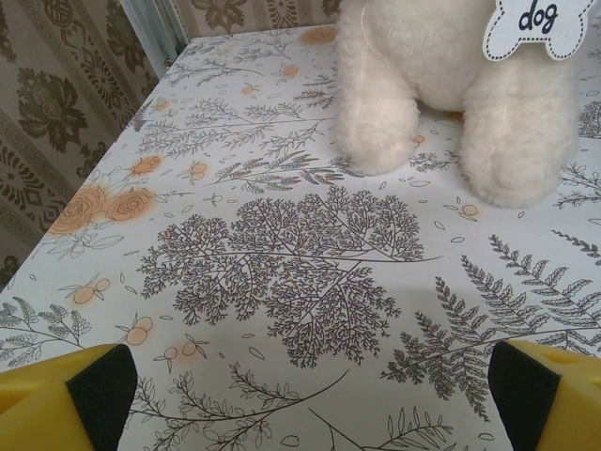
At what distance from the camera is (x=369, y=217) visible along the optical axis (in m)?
0.20

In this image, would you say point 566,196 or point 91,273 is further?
point 91,273

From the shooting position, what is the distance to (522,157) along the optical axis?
0.569 feet

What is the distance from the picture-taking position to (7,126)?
0.28 meters

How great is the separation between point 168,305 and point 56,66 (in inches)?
10.59

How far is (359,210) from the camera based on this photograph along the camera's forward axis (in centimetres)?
20.7

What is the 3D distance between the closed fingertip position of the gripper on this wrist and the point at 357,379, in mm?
66

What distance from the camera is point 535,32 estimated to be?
14.6 cm

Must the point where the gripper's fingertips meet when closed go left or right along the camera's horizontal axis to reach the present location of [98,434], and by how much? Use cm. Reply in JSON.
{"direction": "left", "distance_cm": 4.7}

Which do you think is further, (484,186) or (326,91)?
(326,91)

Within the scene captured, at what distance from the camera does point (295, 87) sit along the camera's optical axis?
0.995ft

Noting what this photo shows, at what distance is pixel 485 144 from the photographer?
18.3 centimetres

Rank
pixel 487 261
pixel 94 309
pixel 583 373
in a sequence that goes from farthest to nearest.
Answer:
pixel 94 309, pixel 487 261, pixel 583 373

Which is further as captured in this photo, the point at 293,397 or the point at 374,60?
the point at 374,60

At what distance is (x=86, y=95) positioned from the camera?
13.82 inches

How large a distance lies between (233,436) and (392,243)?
11.4 centimetres

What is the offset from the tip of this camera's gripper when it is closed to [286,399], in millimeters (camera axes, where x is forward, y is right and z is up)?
(56, -9, -37)

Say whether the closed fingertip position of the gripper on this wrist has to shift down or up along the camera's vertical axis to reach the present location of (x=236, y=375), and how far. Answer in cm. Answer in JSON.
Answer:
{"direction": "down", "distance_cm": 3.1}

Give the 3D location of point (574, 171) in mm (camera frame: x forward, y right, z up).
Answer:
(199, 149, 30)

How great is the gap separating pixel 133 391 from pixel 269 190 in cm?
15.3

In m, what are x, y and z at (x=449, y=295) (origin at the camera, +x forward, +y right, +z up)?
(0.166, 0.066, -0.032)

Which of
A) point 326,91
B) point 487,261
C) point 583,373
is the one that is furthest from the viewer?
point 326,91

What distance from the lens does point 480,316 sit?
15.8cm

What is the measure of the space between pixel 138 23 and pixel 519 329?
18.09 inches

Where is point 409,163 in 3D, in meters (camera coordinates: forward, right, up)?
(0.224, 0.065, 0.039)

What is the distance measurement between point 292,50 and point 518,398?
1.124 feet

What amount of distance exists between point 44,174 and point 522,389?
36.6 cm
